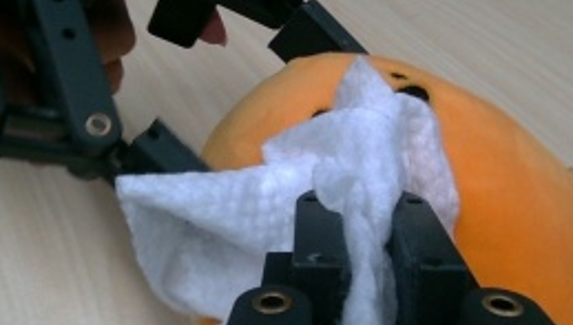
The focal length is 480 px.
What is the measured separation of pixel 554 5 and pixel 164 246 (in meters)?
0.40

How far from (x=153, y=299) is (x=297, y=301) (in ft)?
0.46

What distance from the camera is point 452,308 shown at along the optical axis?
7.1cm

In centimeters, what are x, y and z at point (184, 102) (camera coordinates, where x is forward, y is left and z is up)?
(27.8, 5.7, 3.3)

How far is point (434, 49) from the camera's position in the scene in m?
0.33

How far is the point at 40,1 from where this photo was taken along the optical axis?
4.70 inches

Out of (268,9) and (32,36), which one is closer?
(32,36)

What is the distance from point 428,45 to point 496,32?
6.2 cm

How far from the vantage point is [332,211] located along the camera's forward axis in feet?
0.30

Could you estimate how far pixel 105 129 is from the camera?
116 mm

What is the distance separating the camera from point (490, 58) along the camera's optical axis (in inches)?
12.98

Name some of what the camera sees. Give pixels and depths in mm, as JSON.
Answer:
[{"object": "white wet wipe", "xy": [361, 200], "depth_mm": 91}]

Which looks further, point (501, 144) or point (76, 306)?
point (76, 306)

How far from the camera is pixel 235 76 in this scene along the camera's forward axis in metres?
0.30

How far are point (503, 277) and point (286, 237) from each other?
4.4 centimetres

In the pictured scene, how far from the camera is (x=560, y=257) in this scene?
0.09m

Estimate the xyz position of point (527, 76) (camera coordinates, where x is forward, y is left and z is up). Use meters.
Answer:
(0.317, -0.162, 0.058)

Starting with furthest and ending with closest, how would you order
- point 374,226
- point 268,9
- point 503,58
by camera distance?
point 503,58 > point 268,9 > point 374,226
